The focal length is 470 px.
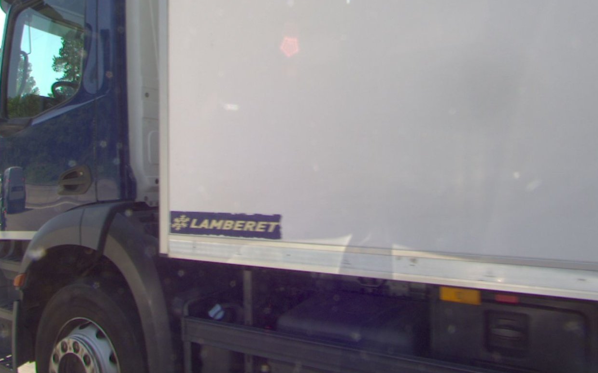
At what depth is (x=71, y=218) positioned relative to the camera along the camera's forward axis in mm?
2638

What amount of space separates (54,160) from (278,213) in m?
1.66

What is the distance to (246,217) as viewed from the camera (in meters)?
1.84

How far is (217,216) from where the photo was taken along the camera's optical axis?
1952 millimetres

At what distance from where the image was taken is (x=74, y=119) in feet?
8.57

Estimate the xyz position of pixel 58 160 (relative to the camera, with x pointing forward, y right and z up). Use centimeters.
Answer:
(267, -140, 14)

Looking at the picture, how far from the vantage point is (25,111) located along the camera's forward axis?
287cm

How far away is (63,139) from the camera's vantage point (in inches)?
102

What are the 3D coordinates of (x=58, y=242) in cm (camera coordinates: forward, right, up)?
(249, -130, -29)

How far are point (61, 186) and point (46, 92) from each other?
0.63 m

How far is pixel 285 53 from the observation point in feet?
5.56

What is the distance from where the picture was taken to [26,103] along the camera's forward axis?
114 inches

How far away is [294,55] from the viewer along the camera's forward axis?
1796 mm

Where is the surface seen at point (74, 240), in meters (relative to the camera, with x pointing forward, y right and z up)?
(2.41, -1.18, -0.27)
